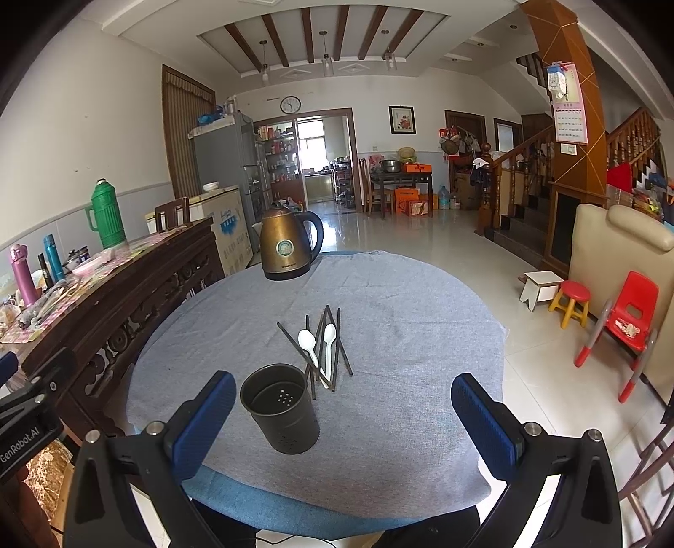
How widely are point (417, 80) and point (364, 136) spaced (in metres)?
1.68

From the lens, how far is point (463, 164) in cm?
436.0

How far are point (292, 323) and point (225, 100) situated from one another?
4620 millimetres

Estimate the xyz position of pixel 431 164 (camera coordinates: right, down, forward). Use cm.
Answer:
(175.5, -257.6, 435.2)

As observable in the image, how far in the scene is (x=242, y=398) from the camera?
0.26 m

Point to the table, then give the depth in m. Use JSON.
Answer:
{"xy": [400, 337], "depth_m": 0.490}

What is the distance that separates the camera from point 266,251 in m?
0.77

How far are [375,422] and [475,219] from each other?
168.79 inches

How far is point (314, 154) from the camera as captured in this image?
445.2cm

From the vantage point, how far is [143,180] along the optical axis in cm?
162.7

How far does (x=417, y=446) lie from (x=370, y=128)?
5.02m

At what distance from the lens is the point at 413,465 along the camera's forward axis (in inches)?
10.33

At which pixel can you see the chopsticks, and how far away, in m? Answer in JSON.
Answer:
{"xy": [336, 350], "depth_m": 0.472}

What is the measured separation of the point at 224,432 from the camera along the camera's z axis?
32.3 centimetres

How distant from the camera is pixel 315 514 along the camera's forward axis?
0.707ft

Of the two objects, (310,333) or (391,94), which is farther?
(391,94)

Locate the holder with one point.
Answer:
(280,407)

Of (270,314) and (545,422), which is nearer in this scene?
(270,314)

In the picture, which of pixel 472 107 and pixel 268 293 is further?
pixel 472 107

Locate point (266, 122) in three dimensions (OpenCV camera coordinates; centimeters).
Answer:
(-138.8, -321.4, 382.1)
